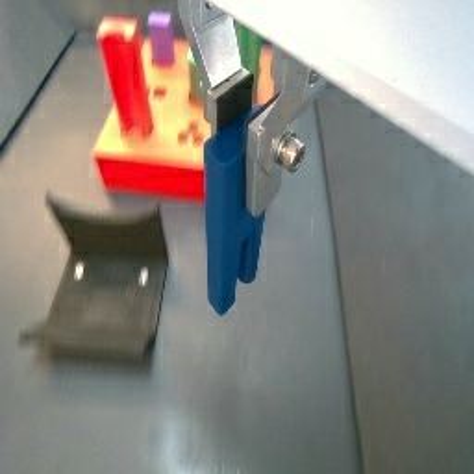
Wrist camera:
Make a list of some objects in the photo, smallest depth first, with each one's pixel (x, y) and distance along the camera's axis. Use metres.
1. red peg: [117, 37], 0.313 m
2. black metal bracket: [108, 297], 0.323 m
3. green peg: [249, 43], 0.363 m
4. red and yellow block: [152, 139], 0.382 m
5. green peg: [195, 93], 0.410 m
6. purple peg: [160, 23], 0.430 m

